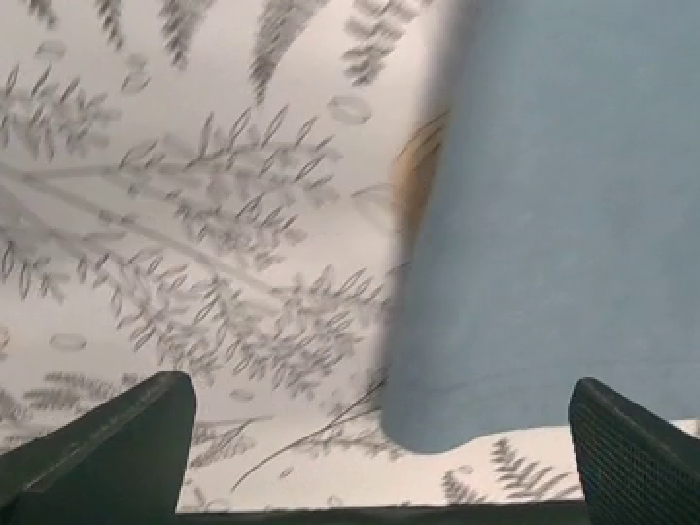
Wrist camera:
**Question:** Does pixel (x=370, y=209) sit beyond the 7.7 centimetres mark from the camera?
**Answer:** Yes.

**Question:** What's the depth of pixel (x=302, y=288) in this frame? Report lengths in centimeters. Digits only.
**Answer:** 19.5

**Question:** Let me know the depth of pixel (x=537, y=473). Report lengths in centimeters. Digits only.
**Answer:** 24.8

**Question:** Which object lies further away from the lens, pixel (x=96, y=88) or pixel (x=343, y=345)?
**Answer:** pixel (x=343, y=345)

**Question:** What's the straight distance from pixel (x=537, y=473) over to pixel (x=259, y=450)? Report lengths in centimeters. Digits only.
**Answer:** 9.4

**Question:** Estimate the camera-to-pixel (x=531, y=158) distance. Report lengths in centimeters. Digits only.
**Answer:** 18.7

